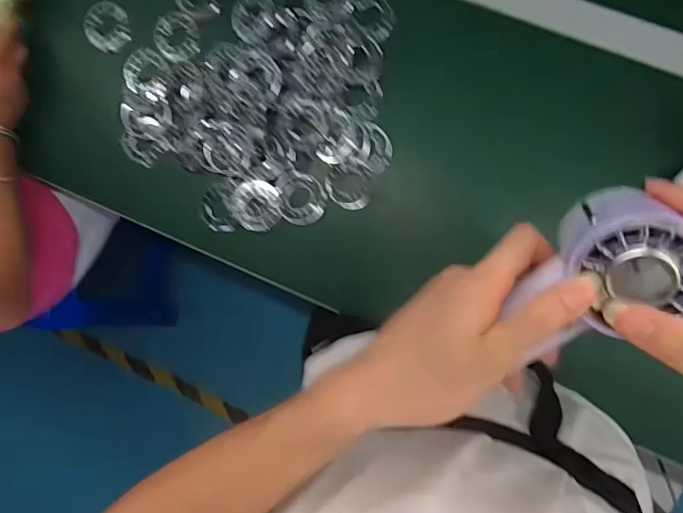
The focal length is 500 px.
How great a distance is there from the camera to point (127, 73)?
648 millimetres

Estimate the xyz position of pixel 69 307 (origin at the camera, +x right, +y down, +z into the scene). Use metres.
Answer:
(-0.697, 0.131, 1.289)

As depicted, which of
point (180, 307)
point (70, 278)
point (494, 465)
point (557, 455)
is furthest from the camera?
point (180, 307)

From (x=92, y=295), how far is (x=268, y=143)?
94.4cm

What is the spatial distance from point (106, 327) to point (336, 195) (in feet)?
3.351

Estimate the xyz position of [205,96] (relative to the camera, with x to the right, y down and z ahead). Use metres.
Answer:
(-0.169, -0.198, 0.623)

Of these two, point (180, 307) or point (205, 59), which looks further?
point (180, 307)

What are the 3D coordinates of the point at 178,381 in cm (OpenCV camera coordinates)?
(-47.5, 36.3, 146.1)

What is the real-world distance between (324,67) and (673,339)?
47.3 centimetres

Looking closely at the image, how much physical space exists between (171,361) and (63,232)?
27.43 inches

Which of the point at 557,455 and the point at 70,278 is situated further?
the point at 70,278

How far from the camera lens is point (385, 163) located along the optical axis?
0.600 metres

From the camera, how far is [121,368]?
1.401 meters

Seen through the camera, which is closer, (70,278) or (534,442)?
(534,442)

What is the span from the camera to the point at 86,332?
1.339m

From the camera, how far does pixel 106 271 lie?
133.3 cm

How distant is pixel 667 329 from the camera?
0.226 metres

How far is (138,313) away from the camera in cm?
139.1

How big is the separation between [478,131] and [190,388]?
3.625 ft

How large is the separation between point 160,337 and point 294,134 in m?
1.017

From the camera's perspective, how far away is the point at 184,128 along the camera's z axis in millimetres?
628

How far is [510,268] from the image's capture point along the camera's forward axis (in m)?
0.262

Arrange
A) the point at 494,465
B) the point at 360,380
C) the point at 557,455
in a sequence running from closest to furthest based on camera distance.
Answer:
1. the point at 360,380
2. the point at 494,465
3. the point at 557,455
